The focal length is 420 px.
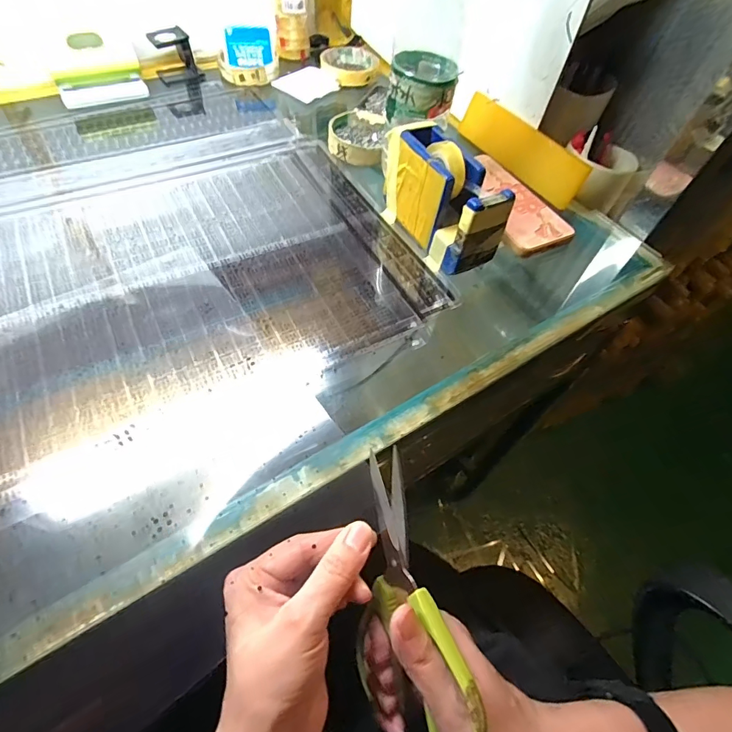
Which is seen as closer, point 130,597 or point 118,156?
point 130,597

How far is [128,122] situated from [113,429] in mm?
568

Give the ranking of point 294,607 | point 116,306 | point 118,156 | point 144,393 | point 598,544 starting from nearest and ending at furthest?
1. point 294,607
2. point 144,393
3. point 116,306
4. point 118,156
5. point 598,544

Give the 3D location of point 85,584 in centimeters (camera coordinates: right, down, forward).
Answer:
(-15.8, 12.3, 23.8)

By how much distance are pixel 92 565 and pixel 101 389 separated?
0.399 ft

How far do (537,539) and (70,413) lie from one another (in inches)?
42.97

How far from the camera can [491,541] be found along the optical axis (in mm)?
1065

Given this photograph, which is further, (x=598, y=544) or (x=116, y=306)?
(x=598, y=544)

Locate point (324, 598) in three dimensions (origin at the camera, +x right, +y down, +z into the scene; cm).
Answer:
(-2.1, 11.9, 21.5)

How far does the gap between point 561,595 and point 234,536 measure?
1.009 m

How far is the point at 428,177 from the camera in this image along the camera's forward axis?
0.374m

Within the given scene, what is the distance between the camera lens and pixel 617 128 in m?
0.533

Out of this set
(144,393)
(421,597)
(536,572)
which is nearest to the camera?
(421,597)

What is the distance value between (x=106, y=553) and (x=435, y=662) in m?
0.192

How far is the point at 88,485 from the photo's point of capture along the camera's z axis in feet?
0.871

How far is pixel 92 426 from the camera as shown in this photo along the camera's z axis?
0.289m

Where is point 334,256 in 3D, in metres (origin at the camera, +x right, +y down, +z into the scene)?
(-0.030, -0.104, 0.402)

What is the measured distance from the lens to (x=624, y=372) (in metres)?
1.144

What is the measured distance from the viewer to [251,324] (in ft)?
1.141

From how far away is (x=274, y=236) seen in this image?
415mm

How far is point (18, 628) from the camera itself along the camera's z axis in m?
0.225

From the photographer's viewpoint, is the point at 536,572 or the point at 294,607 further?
the point at 536,572

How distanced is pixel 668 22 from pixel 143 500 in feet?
2.198
